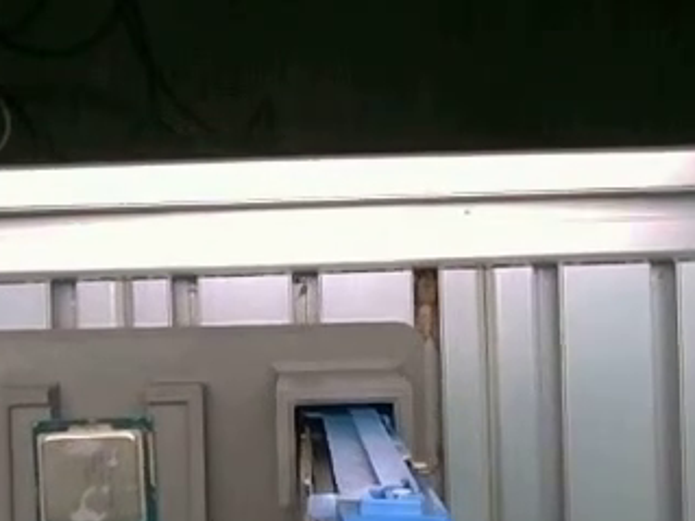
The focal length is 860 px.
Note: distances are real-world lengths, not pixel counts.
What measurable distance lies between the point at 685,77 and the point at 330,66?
468 millimetres

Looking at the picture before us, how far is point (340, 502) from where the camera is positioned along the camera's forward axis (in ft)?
0.501

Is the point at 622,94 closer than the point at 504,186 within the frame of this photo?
No

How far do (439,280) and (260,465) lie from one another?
0.272ft

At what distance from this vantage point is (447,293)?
28.4cm

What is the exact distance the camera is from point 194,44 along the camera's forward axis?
1.097 m

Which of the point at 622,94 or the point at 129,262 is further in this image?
the point at 622,94

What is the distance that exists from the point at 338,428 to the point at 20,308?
0.393 feet

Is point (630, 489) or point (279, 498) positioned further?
point (630, 489)

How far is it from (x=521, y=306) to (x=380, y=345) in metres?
0.050

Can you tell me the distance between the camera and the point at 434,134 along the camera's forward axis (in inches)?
43.84

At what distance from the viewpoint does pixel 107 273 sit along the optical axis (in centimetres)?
28.0

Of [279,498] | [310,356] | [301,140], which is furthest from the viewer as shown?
[301,140]

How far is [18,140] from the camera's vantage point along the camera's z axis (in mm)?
1088

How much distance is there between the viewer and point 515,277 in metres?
0.286

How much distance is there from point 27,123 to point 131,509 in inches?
36.59

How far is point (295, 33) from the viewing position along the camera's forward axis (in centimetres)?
110.3

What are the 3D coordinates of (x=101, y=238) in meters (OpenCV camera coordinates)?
(-0.080, -0.007, 0.280)

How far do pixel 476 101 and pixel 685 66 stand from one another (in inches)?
11.16

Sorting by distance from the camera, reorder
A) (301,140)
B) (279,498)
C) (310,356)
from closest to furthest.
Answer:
1. (279,498)
2. (310,356)
3. (301,140)

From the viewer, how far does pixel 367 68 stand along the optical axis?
1.108 metres

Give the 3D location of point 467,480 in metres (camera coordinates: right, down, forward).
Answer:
(0.039, 0.072, 0.285)

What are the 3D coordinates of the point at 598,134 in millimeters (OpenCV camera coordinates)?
(327, -165, 1128)
